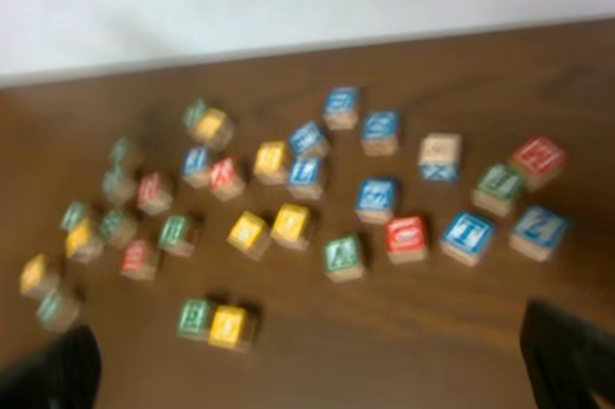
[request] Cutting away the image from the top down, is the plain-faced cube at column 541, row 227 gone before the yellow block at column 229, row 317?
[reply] Yes.
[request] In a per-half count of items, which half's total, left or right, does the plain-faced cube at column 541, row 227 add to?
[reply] Right.
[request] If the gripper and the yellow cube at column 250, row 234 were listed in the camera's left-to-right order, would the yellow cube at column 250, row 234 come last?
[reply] No.
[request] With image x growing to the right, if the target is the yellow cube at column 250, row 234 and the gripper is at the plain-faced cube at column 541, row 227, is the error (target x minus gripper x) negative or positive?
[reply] Negative.
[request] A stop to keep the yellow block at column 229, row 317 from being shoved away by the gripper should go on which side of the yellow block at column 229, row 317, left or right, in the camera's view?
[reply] Left.
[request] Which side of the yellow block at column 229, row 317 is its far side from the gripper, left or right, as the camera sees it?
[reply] Left.
